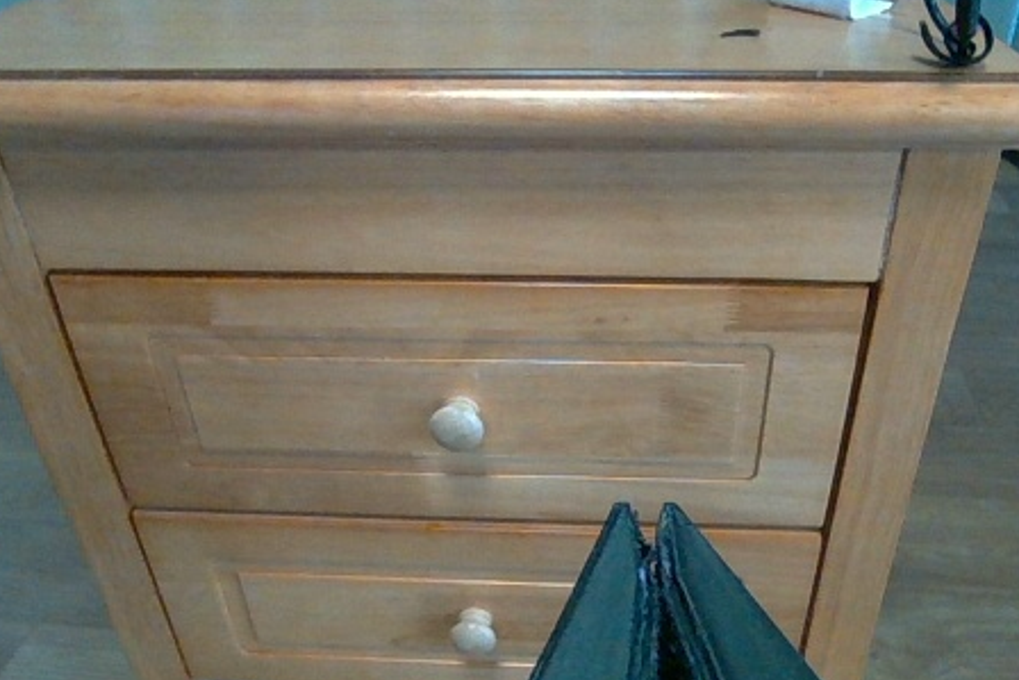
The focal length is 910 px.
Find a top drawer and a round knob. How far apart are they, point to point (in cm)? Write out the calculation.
Top drawer: pixel (246, 210), depth ≈ 38.6 cm
Round knob: pixel (453, 426), depth ≈ 41.9 cm
Gap across the image ≈ 12.8 cm
Depth gap = 41.9 - 38.6 = 3.3 cm
Distance = sqrt(gap across the image^2 + depth gap^2) = sqrt(12.8^2 + 3.3^2) = 13.2 cm
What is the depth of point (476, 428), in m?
0.422
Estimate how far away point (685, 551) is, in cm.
8.8
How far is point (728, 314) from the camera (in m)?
0.400
